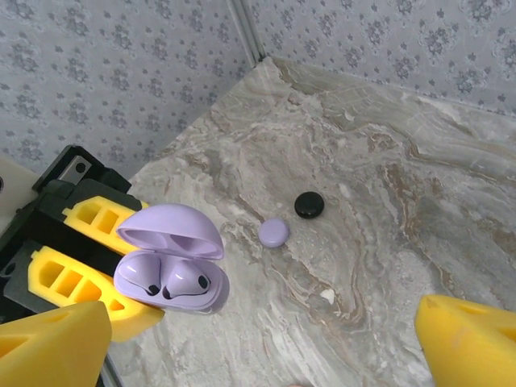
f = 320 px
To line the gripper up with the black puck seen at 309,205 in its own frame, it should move 0.082 meters to the right and 0.166 meters down.
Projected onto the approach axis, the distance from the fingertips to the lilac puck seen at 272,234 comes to 0.360 meters.
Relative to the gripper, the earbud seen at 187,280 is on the left.
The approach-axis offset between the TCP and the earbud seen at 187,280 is 0.026 meters.
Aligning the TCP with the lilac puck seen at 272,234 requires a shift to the right.
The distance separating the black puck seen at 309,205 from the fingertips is 0.429 meters.
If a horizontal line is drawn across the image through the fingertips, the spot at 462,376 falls below it.
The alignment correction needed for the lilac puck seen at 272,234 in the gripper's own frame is 0.022 meters to the right and 0.202 meters down.
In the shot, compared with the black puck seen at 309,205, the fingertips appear lower.
